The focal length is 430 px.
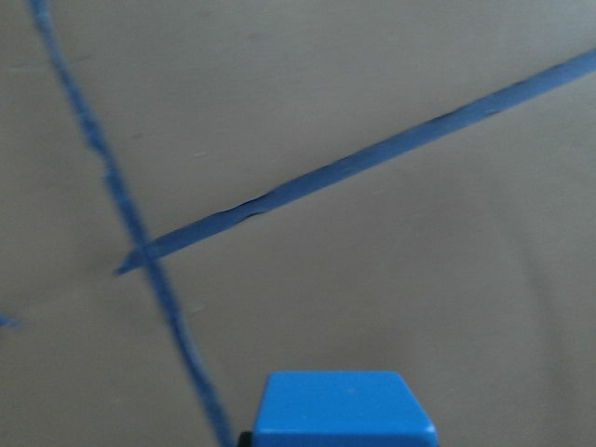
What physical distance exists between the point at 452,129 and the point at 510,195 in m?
0.05

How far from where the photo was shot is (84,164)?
252mm

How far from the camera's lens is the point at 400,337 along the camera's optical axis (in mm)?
238

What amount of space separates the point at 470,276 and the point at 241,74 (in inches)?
6.68

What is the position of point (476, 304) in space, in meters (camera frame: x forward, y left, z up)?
(0.235, -0.097, -0.045)

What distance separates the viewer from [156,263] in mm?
248

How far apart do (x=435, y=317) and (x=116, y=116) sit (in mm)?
214

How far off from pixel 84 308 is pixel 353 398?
0.607 ft

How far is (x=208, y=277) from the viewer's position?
0.25m

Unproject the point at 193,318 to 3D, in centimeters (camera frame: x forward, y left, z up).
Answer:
(24.7, 6.0, -5.5)

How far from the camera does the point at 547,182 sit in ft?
0.76

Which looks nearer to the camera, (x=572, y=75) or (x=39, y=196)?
(x=572, y=75)

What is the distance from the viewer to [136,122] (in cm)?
24.9

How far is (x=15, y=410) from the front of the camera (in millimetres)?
257

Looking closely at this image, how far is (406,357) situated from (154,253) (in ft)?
0.51

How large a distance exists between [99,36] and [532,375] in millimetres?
310

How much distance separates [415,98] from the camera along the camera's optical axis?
0.24 meters

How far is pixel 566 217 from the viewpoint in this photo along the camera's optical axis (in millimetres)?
230

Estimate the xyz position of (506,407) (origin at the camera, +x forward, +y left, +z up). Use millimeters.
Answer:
(234, -113, -101)
